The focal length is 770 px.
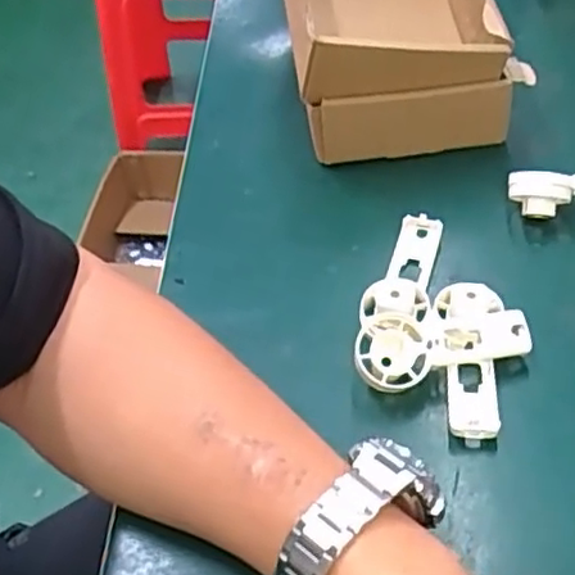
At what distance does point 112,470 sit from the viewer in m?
0.357

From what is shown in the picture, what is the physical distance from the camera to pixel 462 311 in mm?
409

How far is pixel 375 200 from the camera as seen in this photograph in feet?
1.645

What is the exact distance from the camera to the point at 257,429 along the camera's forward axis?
33.7 cm

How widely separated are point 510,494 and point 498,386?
0.061m

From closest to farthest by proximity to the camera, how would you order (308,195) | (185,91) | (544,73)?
1. (308,195)
2. (544,73)
3. (185,91)

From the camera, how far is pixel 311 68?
0.472m

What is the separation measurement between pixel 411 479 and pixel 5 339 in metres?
0.184

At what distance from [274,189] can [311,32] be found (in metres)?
0.113

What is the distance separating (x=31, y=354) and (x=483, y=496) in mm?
222

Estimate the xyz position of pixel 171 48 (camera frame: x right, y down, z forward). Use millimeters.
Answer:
(-275, -572, 1854)

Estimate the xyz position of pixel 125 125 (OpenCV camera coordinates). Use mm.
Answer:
(-322, -326, 1570)

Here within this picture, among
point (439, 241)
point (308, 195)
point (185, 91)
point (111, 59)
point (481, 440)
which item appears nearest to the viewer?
point (481, 440)

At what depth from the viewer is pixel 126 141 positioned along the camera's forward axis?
1.590m

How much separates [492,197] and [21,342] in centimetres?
29.0

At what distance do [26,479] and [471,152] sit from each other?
38.7 centimetres

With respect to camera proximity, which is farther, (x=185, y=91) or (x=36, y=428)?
(x=185, y=91)

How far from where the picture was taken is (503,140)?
20.73 inches

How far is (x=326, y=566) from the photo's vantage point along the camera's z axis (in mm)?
296

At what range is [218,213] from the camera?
525 mm

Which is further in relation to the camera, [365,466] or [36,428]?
[36,428]

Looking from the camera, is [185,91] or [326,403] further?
[185,91]

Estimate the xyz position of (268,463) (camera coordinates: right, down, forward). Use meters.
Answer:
(-0.007, 0.074, 0.328)
